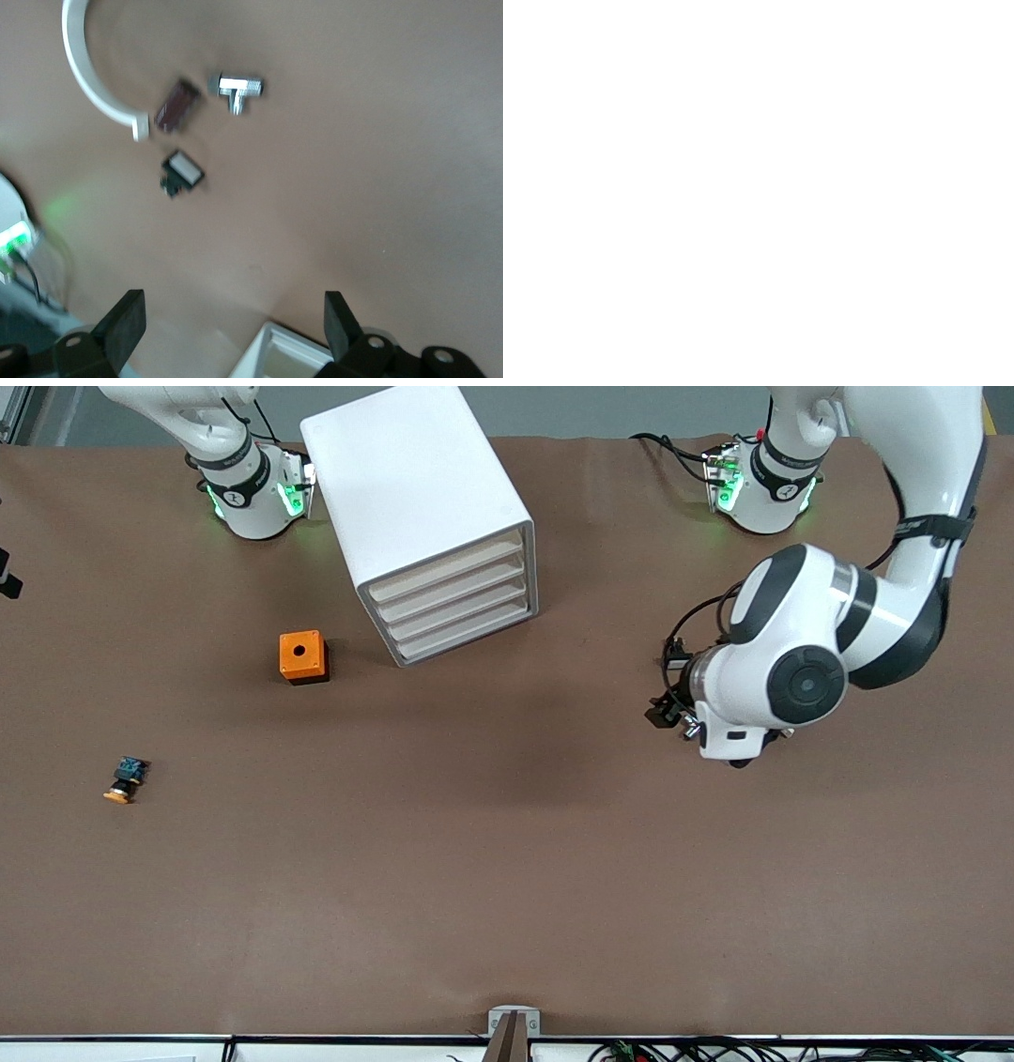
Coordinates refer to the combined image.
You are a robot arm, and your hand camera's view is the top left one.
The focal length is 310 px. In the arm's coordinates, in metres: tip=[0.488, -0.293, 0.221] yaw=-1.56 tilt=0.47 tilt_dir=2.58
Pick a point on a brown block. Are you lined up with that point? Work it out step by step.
Brown block: at (177, 106)
Spot straight below the gripper: (295, 158)
Gap right in the picture: about -0.132 m
Gap up in the picture: about 0.059 m
Picture right, in the arm's axes = (cos(yaw), sin(yaw)) = (cos(-1.56), sin(-1.56)) = (0.011, -1.000)
Picture up, in the arm's axes = (-sin(yaw), cos(yaw)) = (1.000, 0.011)
Move = gap right * picture right + gap up * picture up = -0.132 * (0.011, -1.000) + 0.059 * (1.000, 0.011) = (0.058, 0.133) m
Target = tip + move = (0.488, -0.293) + (0.058, 0.133) = (0.546, -0.160) m
Length of the move = sqrt(0.058^2 + 0.133^2) = 0.145 m
Lined up (within 0.02 m)? 0.145 >= 0.02, so no
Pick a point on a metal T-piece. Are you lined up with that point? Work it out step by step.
Metal T-piece: at (238, 87)
Spot straight below the gripper: (295, 158)
Gap right in the picture: about -0.059 m
Gap up in the picture: about 0.082 m
Picture right, in the arm's axes = (cos(yaw), sin(yaw)) = (cos(-1.56), sin(-1.56)) = (0.011, -1.000)
Picture up, in the arm's axes = (-sin(yaw), cos(yaw)) = (1.000, 0.011)
Move = gap right * picture right + gap up * picture up = -0.059 * (0.011, -1.000) + 0.082 * (1.000, 0.011) = (0.081, 0.060) m
Target = tip + move = (0.488, -0.293) + (0.081, 0.060) = (0.569, -0.233) m
Length of the move = sqrt(0.081^2 + 0.060^2) = 0.101 m
Lined up (within 0.02 m)? 0.101 >= 0.02, so no
